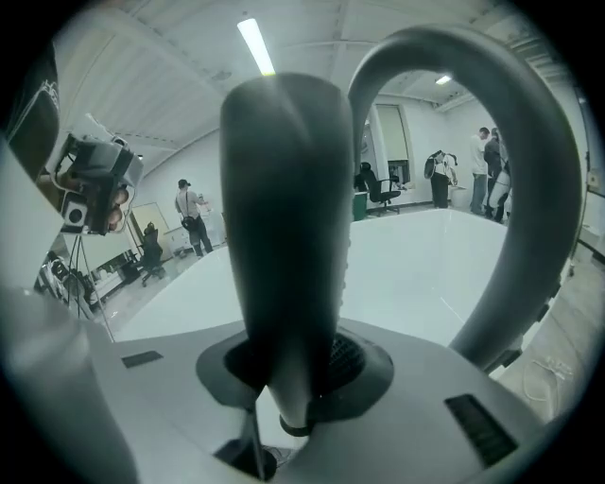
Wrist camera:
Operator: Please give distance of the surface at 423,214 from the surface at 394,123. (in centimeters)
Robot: approx 338.2 centimeters
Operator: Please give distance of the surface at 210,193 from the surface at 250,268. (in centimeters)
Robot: approx 371.4 centimeters
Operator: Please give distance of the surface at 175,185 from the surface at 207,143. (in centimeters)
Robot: approx 138.0 centimeters
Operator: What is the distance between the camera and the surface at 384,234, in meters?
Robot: About 0.663 meters.
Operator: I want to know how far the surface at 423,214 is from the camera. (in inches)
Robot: The depth is 24.4 inches.
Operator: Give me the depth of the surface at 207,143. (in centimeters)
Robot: Close to 252.4 centimeters.
